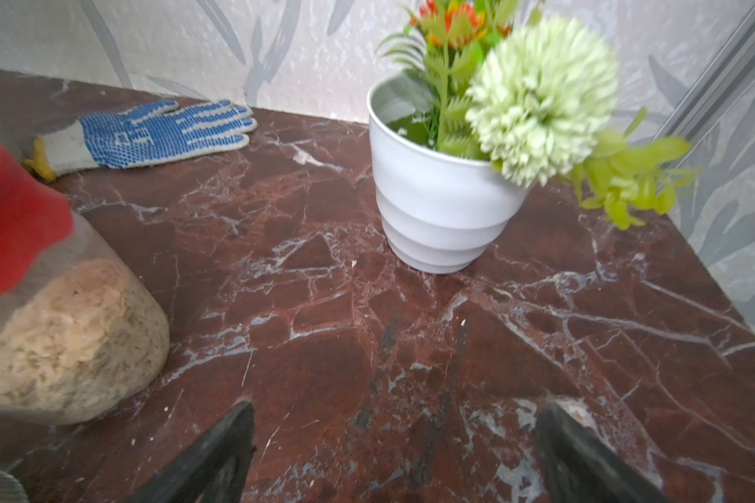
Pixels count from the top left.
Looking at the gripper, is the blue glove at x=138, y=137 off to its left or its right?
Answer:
Left
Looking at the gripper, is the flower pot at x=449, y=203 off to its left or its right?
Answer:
Right
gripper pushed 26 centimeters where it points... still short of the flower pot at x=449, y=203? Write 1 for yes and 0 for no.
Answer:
0
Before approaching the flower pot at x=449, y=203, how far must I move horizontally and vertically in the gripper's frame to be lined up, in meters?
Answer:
0.032 meters right; 0.036 meters up
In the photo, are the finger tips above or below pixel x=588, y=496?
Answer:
Above
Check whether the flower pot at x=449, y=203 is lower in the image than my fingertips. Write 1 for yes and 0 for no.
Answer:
0
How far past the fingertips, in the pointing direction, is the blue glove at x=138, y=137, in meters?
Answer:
0.290 meters
